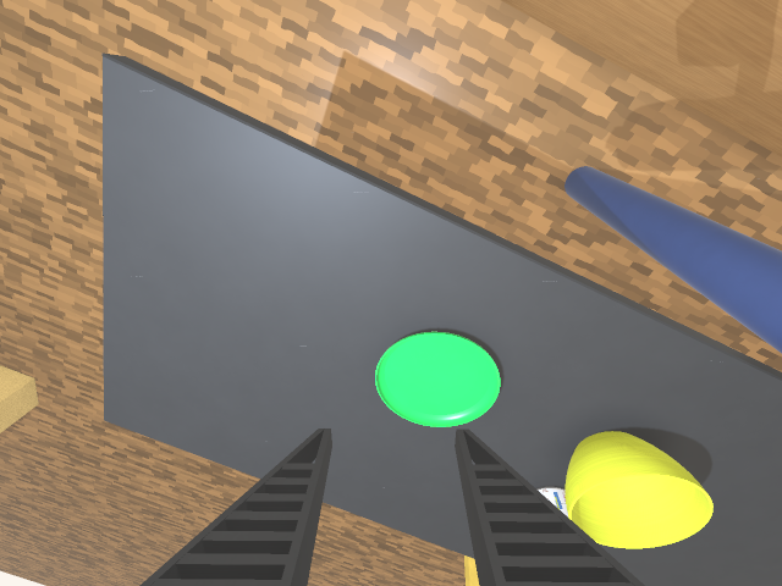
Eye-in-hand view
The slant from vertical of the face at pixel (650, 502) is 22 deg.
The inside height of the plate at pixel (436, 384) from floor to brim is 1.1 centimetres.
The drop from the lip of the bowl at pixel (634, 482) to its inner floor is 7.5 centimetres.
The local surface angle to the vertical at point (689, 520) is 7 deg.
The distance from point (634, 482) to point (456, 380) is 28.2 centimetres.
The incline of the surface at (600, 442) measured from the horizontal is 61 deg.
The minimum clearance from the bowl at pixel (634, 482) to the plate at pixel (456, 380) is 12.0 centimetres.
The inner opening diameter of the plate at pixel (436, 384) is 14.6 centimetres.
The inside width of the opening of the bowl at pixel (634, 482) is 13.9 centimetres.
